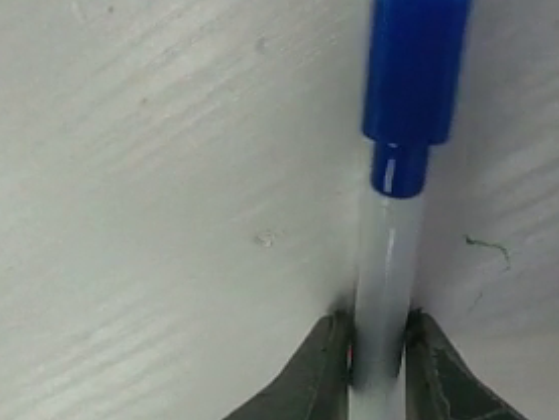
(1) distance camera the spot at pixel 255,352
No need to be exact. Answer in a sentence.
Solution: The depth of the spot at pixel 255,352 is 16 centimeters.
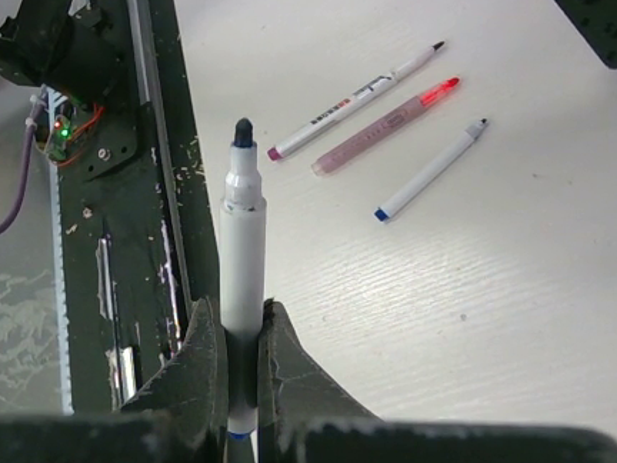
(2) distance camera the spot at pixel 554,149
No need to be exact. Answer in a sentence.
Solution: The depth of the spot at pixel 554,149 is 32 centimeters.
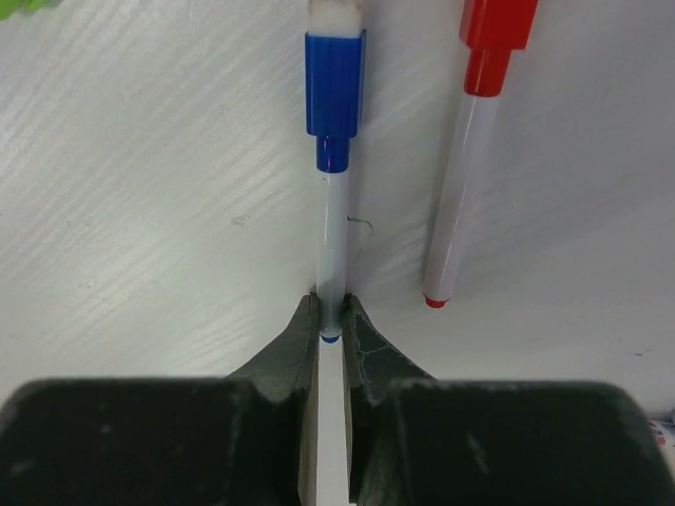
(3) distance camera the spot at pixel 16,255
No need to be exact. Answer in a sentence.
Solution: The depth of the spot at pixel 16,255 is 15 centimeters.
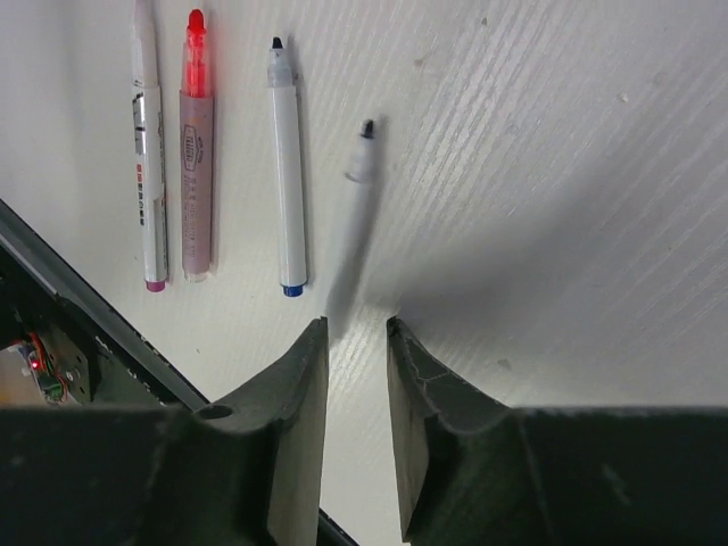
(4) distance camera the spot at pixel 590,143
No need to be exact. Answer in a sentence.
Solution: The depth of the spot at pixel 590,143 is 10 centimeters.
